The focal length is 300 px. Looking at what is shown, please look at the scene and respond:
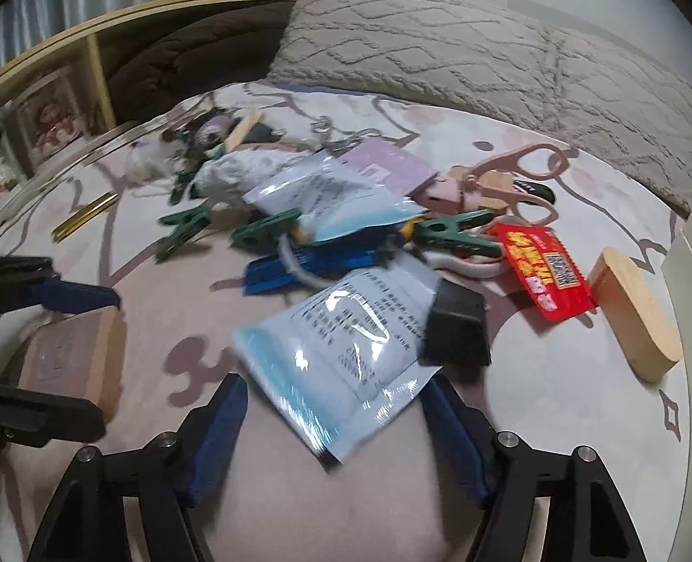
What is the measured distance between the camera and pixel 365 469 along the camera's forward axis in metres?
0.09

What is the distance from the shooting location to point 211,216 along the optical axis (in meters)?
0.19

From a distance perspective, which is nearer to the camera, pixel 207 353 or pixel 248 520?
pixel 248 520

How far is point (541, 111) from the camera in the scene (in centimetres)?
42.1

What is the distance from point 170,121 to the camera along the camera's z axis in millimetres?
363

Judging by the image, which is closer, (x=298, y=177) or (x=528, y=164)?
(x=298, y=177)

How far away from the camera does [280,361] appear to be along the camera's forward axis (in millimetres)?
111

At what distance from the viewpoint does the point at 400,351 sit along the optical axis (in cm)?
11.6

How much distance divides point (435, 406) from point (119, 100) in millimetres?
714

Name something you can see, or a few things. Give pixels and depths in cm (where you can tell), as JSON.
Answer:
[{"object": "red sachet", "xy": [542, 269], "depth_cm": 13.9}, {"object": "wooden block", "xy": [634, 317]}, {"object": "patterned cloth", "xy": [552, 380], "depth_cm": 10.6}, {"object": "light blue foil packet", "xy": [333, 351], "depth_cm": 11.5}]

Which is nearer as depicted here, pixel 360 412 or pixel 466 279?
pixel 360 412

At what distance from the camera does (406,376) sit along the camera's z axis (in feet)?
0.36

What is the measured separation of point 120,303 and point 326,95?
16.79 inches

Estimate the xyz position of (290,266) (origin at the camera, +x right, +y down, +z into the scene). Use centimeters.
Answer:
(-2.7, -0.7, 14.4)

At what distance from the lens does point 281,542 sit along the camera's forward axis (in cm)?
6.6

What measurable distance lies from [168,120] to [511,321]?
503mm

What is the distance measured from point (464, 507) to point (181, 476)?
89mm

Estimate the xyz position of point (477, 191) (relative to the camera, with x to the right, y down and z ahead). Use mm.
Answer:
(87, -60, 180)
